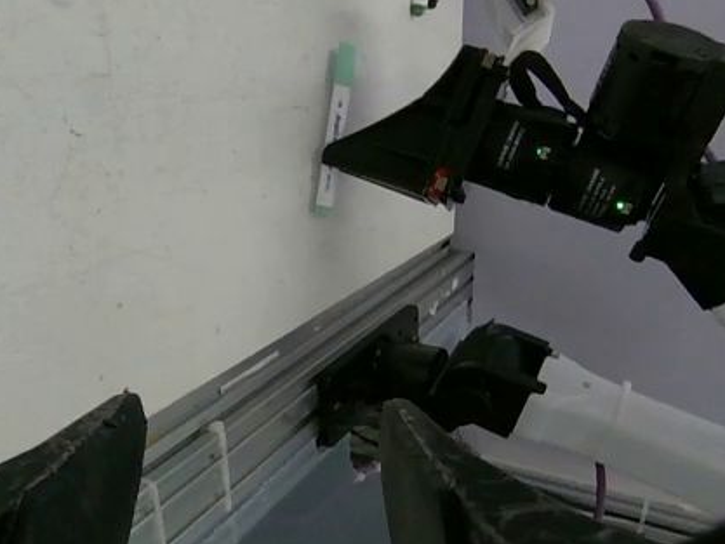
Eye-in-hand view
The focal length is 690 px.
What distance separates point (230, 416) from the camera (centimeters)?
It's about 44.4 centimeters away.
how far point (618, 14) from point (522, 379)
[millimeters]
About 419 millimeters, straight-line.
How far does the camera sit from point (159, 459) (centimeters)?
Estimated at 38.2 centimeters.
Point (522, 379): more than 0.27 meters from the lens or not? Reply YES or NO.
YES.
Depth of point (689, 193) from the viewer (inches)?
About 16.4 inches from the camera.
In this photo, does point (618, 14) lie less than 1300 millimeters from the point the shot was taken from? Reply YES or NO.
YES.
